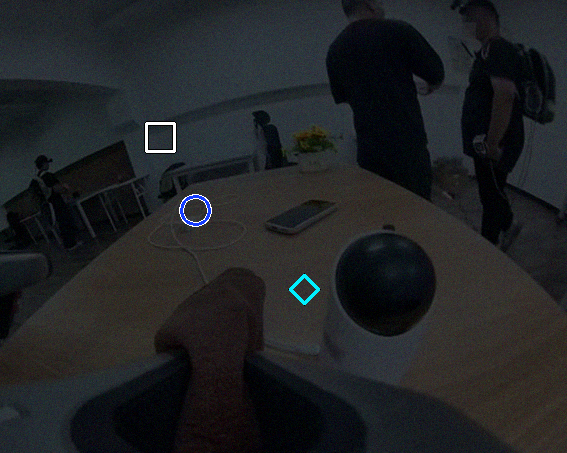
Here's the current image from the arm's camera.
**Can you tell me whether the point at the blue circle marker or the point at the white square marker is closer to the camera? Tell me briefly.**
The point at the blue circle marker, I think.

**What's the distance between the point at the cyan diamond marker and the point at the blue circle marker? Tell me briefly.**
Approximately 0.474 meters.

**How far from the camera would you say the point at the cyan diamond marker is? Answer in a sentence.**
It's about 0.252 meters away.

